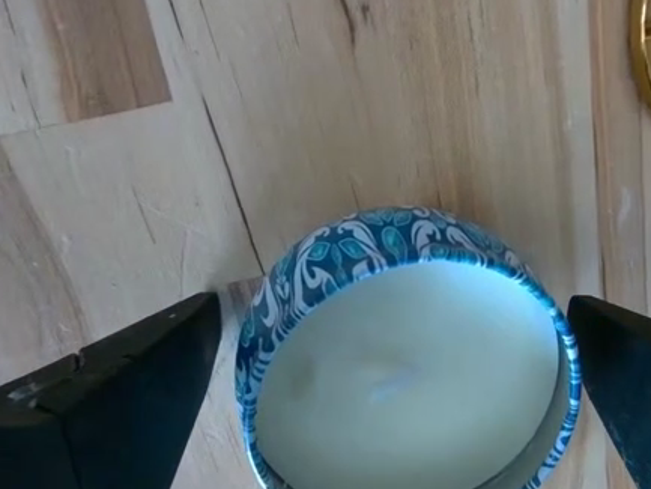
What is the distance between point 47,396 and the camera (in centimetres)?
6.4

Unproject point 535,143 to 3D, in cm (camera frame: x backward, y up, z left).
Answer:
(-10.4, 2.2, -4.6)

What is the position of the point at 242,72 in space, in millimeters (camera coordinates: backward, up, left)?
(-96, 33, 16)

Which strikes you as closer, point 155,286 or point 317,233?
point 317,233

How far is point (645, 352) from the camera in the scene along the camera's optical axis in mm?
79

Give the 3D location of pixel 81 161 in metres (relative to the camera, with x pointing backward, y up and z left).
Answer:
(-0.098, 0.016, 0.048)

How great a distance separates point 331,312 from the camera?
87 mm

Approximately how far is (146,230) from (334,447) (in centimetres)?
5.8

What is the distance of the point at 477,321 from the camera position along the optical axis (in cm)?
8.8

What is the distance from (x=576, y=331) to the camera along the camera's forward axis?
4.00 inches

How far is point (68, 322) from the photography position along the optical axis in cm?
10.6

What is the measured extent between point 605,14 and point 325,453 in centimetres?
10.7

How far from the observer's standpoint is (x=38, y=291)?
10.4 cm

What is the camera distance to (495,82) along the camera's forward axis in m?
0.100

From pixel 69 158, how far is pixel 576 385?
0.105m

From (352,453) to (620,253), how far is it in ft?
0.257

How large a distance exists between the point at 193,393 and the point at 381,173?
5.8 centimetres

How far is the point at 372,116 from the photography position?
100mm

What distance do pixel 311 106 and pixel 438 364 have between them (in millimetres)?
57
